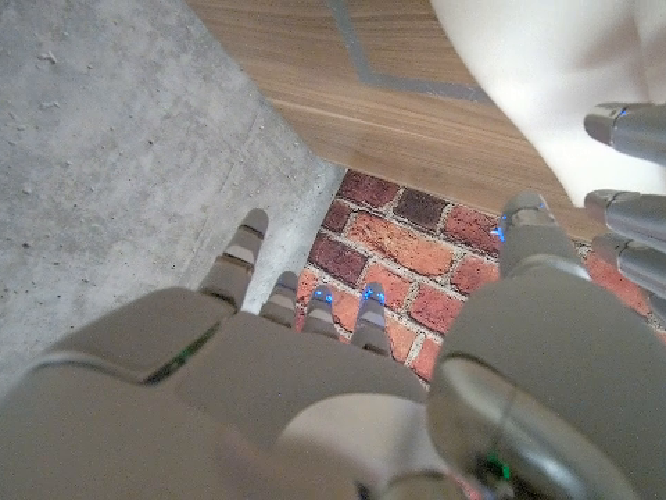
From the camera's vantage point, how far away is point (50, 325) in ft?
1.285

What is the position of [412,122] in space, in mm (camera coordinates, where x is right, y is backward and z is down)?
(96, -368, -140)

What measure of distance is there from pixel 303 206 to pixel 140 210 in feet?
1.055

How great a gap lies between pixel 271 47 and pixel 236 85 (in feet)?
0.380

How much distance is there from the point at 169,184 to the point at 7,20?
0.623 feet

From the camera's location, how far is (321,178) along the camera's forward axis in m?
0.698

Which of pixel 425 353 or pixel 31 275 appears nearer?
pixel 31 275

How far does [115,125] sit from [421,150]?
370mm

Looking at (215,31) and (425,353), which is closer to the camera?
(215,31)

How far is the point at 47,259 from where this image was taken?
14.50 inches

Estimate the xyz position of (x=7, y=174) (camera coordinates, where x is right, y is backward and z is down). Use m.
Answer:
(-0.313, -0.324, -0.067)

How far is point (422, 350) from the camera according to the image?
47.9 centimetres

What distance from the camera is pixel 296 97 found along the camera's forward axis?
0.464 metres

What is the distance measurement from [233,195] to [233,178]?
2.6cm

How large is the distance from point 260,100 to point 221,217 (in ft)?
0.609

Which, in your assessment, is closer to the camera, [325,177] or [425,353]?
[425,353]

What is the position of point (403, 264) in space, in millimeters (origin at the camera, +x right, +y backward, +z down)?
(122, -525, 24)

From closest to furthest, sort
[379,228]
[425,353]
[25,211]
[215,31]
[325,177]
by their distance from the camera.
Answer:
[25,211]
[215,31]
[425,353]
[379,228]
[325,177]

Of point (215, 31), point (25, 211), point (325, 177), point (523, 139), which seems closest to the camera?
point (523, 139)

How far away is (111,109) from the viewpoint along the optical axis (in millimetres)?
369

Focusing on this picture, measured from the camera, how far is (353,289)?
0.550 meters

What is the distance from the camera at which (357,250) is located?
567 mm

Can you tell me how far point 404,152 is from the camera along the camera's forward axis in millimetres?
443
